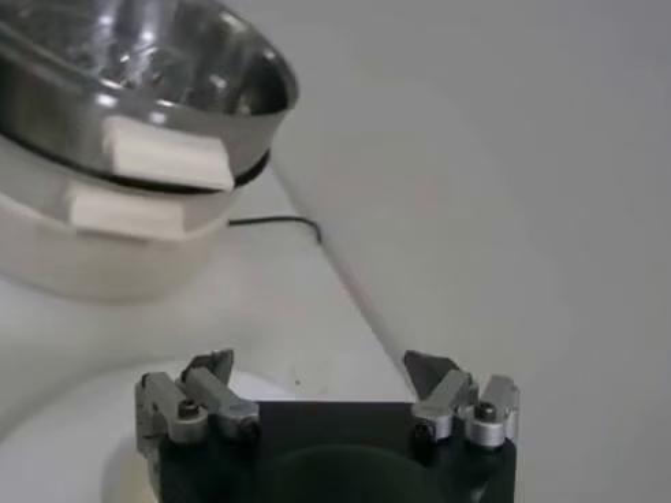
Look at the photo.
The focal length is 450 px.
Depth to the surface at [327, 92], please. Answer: 69.5 centimeters.
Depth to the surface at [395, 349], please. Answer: 56.9 centimeters.
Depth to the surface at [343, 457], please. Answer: 13.8 centimeters.
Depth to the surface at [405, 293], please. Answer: 58.3 centimeters.
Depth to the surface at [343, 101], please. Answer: 67.2 centimeters.
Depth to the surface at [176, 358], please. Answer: 40.0 centimeters.
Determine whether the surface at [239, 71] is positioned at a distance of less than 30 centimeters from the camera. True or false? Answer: False.
